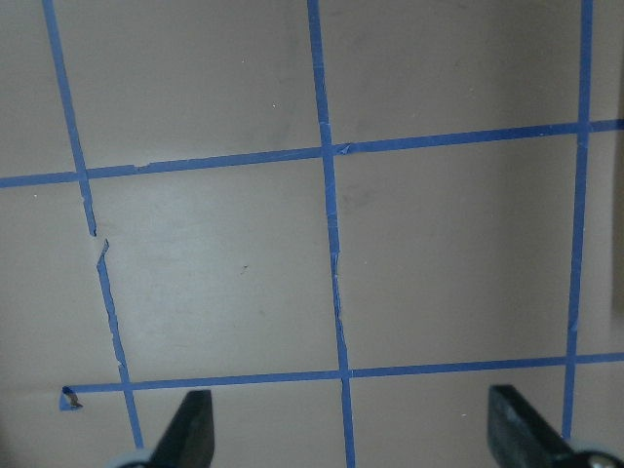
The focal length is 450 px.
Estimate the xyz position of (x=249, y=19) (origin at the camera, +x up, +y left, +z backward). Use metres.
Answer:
(0.191, 0.062, -0.407)

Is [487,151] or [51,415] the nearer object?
[487,151]

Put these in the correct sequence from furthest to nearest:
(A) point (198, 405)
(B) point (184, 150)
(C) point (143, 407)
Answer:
1. (C) point (143, 407)
2. (B) point (184, 150)
3. (A) point (198, 405)

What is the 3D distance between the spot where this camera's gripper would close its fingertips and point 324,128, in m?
0.31

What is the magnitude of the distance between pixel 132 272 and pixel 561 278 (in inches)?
17.37

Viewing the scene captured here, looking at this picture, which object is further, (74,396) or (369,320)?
(74,396)

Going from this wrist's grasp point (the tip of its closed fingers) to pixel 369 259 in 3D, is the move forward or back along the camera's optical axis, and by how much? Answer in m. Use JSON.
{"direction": "forward", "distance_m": 0.300}

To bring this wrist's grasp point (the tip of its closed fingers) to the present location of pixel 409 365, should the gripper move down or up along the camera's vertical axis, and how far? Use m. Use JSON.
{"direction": "down", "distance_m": 0.085}

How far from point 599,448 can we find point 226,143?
1.724 feet

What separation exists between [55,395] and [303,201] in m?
0.37

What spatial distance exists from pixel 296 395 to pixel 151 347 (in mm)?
169

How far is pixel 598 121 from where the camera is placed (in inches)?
16.36

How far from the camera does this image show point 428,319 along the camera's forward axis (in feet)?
1.55

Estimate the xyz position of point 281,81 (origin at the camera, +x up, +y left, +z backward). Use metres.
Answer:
(0.139, 0.034, -0.419)

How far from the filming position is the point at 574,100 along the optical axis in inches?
16.23

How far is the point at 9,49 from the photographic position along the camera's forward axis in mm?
422

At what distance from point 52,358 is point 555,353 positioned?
0.55 meters

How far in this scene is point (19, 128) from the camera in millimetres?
440

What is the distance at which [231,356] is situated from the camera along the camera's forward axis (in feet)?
1.62

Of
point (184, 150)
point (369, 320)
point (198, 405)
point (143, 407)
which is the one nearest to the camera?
point (198, 405)

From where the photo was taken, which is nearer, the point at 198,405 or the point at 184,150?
the point at 198,405

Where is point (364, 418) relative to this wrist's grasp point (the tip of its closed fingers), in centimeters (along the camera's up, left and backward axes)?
(-15.1, -4.1, -34.6)

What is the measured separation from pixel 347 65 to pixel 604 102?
0.24 metres

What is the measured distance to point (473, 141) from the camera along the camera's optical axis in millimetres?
425

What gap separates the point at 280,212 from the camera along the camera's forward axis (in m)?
0.45

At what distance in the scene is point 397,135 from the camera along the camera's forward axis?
0.43 metres

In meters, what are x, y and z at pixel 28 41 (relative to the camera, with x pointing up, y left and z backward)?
(0.178, 0.271, -0.419)
